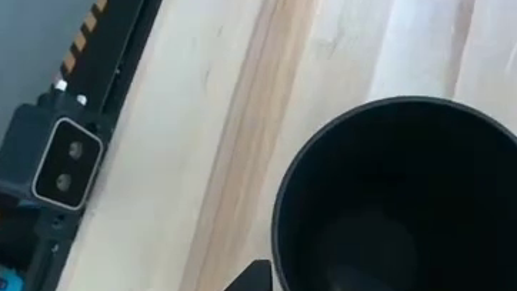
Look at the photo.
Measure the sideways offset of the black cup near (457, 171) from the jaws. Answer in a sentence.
Measured sideways from the fingers, the position of the black cup near (457, 171) is 55 millimeters right.
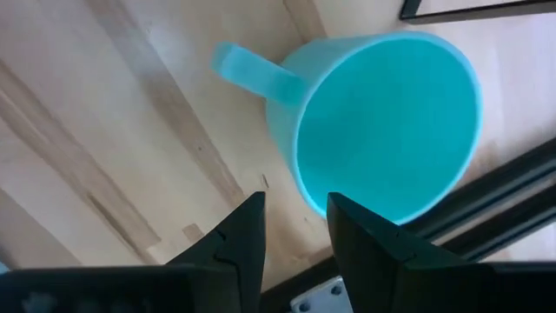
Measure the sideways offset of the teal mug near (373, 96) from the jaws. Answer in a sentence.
Measured sideways from the fingers, the position of the teal mug near (373, 96) is 53 millimeters right.
